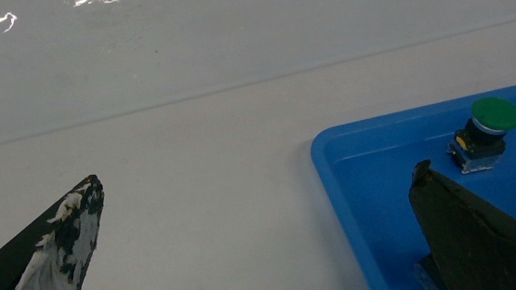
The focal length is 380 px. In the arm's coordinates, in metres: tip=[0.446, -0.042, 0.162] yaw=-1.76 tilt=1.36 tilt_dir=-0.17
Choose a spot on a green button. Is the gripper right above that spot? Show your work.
Green button: pixel (494, 112)
Going straight down, the gripper lands: below the image
Offset right in the image ≈ 0.208 m
Offset up in the image ≈ 0.174 m
Image right, in the arm's axes = (cos(yaw), sin(yaw)) = (cos(-1.76), sin(-1.76)) = (-0.188, -0.982)
Image up, in the arm's axes = (-sin(yaw), cos(yaw)) = (0.982, -0.188)
Move = offset right × image right + offset up × image up = 0.208 × (-0.188, -0.982) + 0.174 × (0.982, -0.188) = (0.132, -0.237) m
Target = tip + move = (0.446, -0.042) + (0.132, -0.237) = (0.578, -0.279) m
Length of the move = √(0.132² + (-0.237)²) = 0.271 m
Lined up (within 0.02 m)? 0.271 ≥ 0.02, so no
